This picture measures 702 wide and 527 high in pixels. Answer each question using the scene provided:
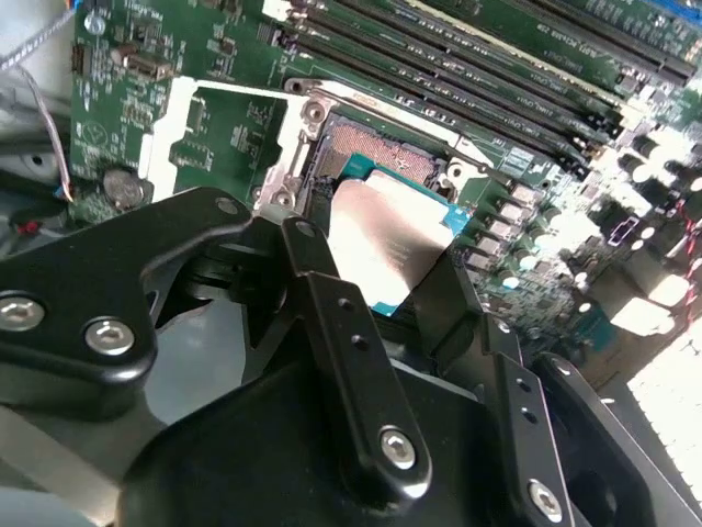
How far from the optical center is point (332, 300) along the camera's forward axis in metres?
0.09

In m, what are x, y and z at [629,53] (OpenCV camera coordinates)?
(0.110, -0.082, 0.169)

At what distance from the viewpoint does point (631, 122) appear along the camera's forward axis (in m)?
0.18

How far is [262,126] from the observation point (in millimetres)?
202

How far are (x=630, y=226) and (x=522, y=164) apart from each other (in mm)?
59

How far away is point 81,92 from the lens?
0.20 m

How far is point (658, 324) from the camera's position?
213 mm

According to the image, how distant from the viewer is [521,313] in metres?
0.25

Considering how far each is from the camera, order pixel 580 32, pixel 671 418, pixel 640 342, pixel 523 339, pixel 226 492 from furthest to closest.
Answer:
1. pixel 523 339
2. pixel 640 342
3. pixel 671 418
4. pixel 580 32
5. pixel 226 492

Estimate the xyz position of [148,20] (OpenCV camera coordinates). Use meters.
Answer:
(-0.085, -0.101, 0.180)

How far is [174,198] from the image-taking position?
9.9 centimetres

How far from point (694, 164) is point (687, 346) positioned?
0.09m

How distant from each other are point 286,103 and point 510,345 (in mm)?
130

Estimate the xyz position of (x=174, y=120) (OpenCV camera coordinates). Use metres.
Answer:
(-0.062, -0.050, 0.153)

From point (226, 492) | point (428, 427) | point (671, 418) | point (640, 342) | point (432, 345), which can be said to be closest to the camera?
point (226, 492)

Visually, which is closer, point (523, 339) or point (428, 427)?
point (428, 427)

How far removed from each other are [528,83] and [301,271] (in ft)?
0.47

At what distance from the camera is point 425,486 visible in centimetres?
6.1

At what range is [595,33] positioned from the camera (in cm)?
16.7

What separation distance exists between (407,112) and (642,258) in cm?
14.1

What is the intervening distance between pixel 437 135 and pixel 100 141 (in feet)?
0.54

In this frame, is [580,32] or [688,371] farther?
[688,371]

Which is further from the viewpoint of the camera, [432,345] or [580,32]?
[580,32]
